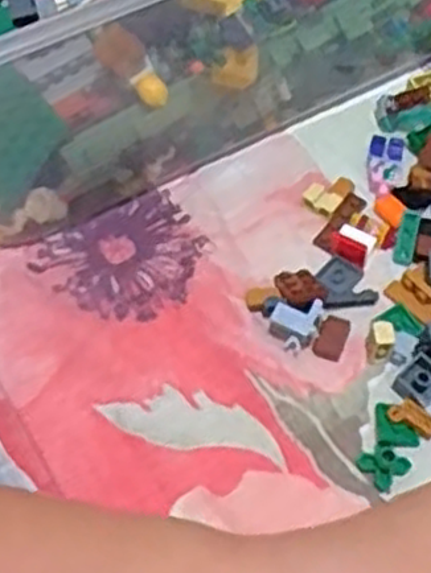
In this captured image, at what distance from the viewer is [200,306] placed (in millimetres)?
381

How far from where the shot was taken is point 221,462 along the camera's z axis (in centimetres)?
34.8

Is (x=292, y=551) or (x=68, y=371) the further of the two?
(x=68, y=371)

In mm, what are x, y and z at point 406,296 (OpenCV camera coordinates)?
(80, 4, 376)

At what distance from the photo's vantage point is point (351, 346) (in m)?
0.365

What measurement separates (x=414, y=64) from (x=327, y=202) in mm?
102

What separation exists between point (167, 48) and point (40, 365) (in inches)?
6.03

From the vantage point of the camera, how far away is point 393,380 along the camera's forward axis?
1.171ft

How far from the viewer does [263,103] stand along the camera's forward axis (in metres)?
0.415

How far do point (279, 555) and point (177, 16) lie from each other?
24.7cm

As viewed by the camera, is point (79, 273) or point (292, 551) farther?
point (79, 273)

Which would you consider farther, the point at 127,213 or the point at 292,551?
the point at 127,213

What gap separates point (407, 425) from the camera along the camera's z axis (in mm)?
345

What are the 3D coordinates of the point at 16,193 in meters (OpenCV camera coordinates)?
(-0.086, -0.041, 0.403)

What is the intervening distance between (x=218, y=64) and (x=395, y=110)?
0.298ft

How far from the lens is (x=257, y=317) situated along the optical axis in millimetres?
376

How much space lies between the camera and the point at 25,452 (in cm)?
35.6

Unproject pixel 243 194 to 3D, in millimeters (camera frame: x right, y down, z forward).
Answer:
(13, -42, 414)

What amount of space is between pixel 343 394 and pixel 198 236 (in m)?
0.094

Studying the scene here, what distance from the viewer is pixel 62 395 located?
0.361 m

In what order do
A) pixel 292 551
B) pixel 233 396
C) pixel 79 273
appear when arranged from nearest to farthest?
pixel 292 551 < pixel 233 396 < pixel 79 273

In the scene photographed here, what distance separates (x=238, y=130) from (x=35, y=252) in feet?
0.350

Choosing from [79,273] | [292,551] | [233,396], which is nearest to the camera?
[292,551]
